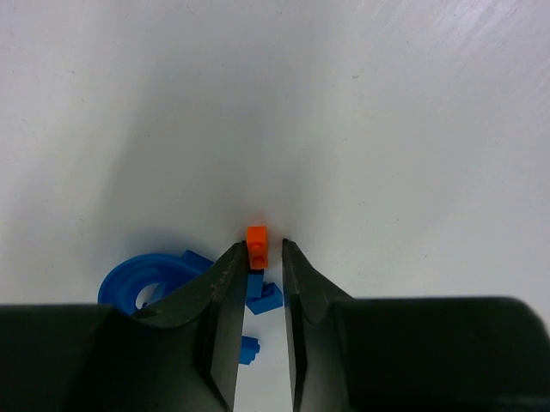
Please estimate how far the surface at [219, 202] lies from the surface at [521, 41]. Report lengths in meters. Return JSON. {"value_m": 0.112}
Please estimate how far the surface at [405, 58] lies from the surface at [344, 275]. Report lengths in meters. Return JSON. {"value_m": 0.096}
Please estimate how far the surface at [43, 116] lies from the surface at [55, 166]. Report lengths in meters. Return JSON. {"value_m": 0.019}
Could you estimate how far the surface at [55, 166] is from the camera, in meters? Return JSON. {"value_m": 0.122}
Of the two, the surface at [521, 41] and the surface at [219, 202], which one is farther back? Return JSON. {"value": "surface at [219, 202]"}
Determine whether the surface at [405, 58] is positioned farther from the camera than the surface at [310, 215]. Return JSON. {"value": false}
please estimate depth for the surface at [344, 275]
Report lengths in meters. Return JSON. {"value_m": 0.158}
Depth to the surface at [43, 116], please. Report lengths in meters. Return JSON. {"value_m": 0.112}
